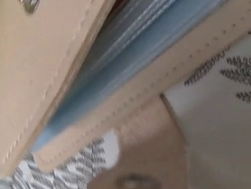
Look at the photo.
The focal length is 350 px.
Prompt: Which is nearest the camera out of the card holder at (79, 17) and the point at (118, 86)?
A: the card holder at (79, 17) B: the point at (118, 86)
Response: A

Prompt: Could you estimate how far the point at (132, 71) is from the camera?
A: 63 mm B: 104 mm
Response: B

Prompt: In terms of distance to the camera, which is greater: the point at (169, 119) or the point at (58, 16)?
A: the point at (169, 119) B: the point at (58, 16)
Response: A

